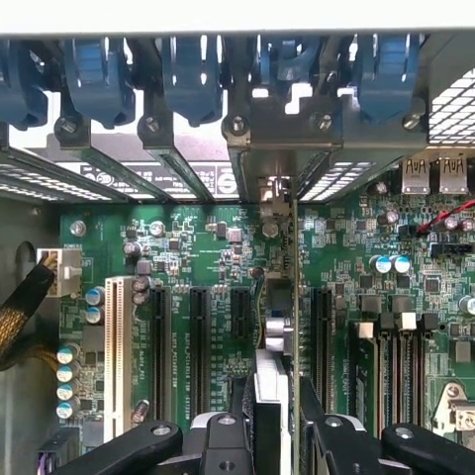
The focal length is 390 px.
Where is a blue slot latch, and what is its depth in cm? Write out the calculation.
Location: (192, 69)
Edge pixels: (163, 83), (219, 78)
Apparent span = √((219 - 163)² + (83 - 78)²) = 56 px
Actual span ≈ 1.2 cm
Depth = focal length × actual span / apparent span = 390 × 1.2 / 56 = 8.4 cm
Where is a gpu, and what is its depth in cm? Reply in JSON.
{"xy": [284, 297], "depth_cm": 14.9}
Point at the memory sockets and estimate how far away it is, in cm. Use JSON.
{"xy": [386, 365], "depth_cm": 19.6}
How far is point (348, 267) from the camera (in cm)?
20.1
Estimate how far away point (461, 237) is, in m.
0.20
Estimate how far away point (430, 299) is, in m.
0.20
